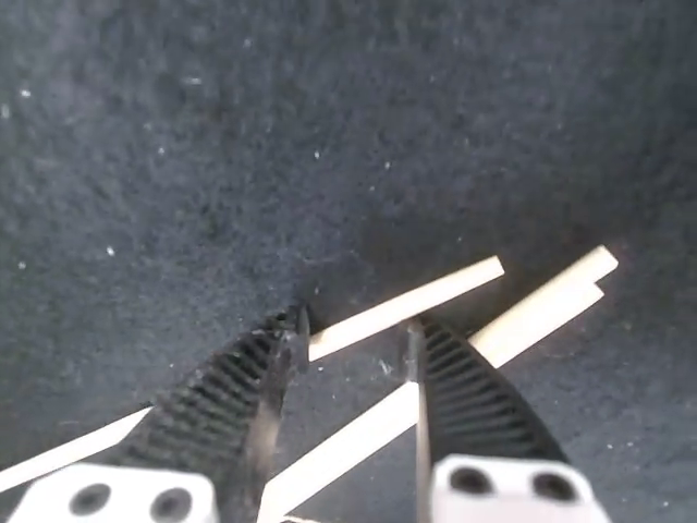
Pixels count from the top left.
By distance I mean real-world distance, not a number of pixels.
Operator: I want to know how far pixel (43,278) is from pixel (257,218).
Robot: Around 5.5 centimetres.
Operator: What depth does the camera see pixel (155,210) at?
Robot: Around 10.8 centimetres.
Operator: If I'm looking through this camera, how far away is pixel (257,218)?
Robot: Around 10.9 centimetres.
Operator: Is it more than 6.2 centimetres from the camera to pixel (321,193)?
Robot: Yes.
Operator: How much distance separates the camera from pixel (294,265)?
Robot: Around 11.5 centimetres.
